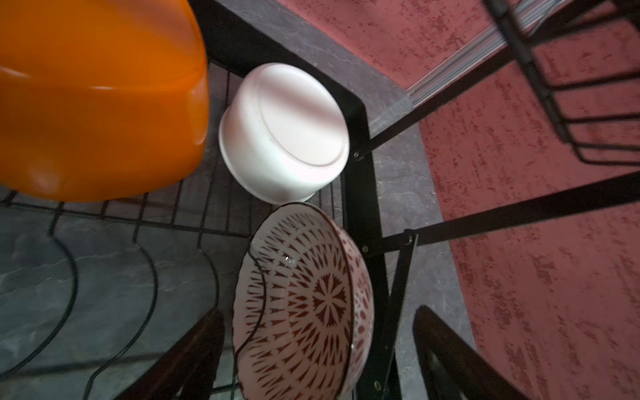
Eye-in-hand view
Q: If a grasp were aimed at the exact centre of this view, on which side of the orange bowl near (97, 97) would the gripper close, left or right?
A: right
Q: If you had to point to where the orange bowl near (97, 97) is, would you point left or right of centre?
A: left
